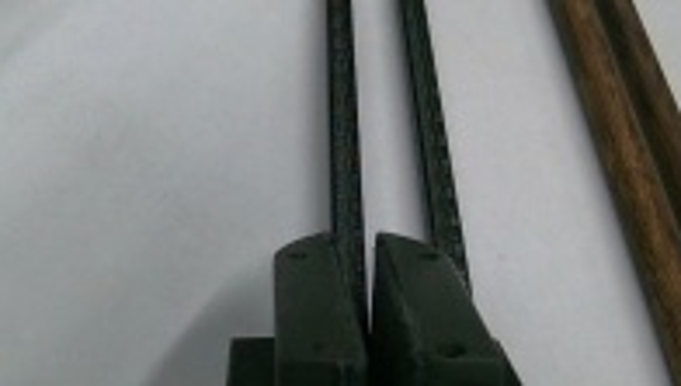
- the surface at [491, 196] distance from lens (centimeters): 13
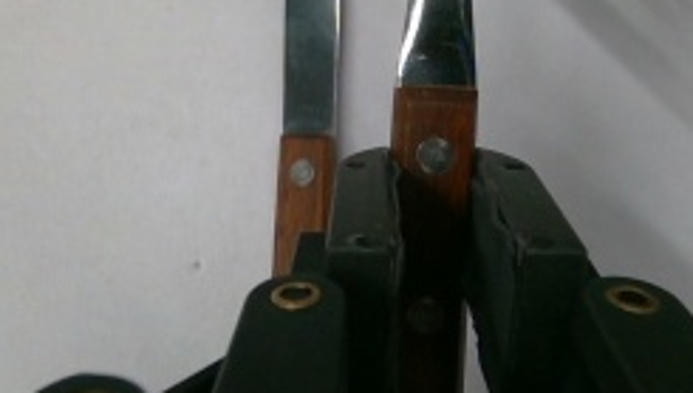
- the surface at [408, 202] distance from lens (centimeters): 9
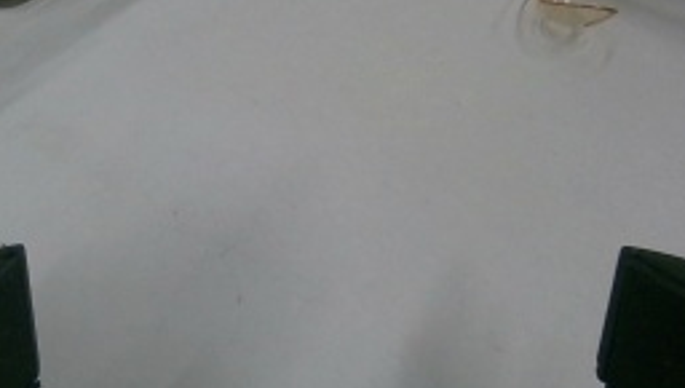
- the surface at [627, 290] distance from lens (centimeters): 9
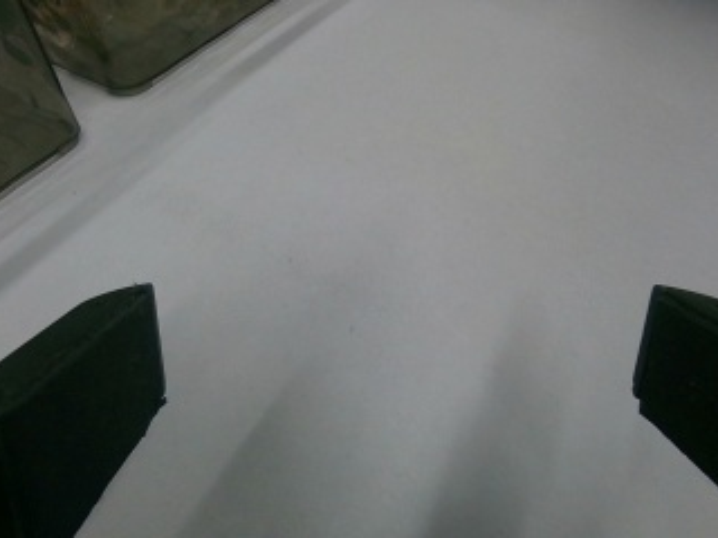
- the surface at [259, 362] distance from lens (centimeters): 13
